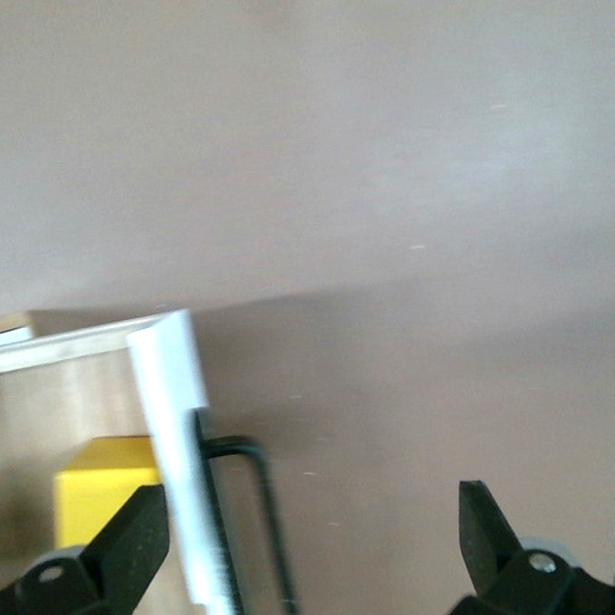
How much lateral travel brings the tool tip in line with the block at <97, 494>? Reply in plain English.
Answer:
For the fingers to line up with the block at <97, 494>, the hand should shift 5.3 inches left.
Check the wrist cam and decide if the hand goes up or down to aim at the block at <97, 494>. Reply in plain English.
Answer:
Seen from the hand camera, aiming at the block at <97, 494> calls for a shift down.
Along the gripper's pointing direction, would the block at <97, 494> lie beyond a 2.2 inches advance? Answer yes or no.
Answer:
yes
